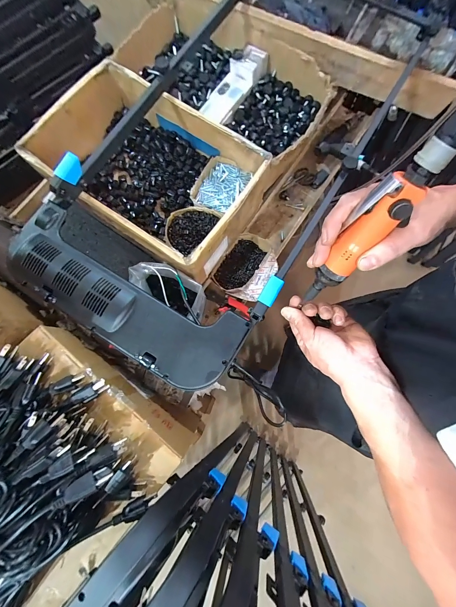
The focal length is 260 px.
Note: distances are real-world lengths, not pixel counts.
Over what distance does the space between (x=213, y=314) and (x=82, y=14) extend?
140.4cm

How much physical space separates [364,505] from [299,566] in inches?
42.26

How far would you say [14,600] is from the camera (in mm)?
367

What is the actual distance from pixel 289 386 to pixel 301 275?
1.692ft

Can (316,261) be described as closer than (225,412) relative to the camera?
Yes

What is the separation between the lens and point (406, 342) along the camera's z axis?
1.100ft

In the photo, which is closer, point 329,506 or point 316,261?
point 316,261

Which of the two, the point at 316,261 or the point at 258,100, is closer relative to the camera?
the point at 316,261

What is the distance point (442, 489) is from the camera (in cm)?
27.0

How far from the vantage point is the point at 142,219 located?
75.4 centimetres

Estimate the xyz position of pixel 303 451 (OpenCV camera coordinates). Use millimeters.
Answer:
(374, 734, 1283)

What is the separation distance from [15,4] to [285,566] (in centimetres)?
193.1

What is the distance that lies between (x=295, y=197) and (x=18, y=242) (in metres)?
0.75

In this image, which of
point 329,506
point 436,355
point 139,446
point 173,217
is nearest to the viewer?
point 436,355

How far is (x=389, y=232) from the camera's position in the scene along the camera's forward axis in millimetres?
269

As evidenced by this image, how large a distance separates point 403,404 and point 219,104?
0.92 m

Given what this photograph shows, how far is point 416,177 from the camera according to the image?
9.24 inches

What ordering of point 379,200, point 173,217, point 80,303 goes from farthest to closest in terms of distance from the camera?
point 173,217, point 80,303, point 379,200

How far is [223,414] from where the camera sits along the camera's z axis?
4.310 feet

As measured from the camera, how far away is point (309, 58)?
750 millimetres

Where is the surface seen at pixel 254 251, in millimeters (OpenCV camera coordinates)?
(75, -148, 741)

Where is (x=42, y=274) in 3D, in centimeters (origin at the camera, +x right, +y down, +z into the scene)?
(-34.8, -5.5, 48.6)

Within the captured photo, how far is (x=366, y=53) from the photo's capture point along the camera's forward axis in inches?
27.35
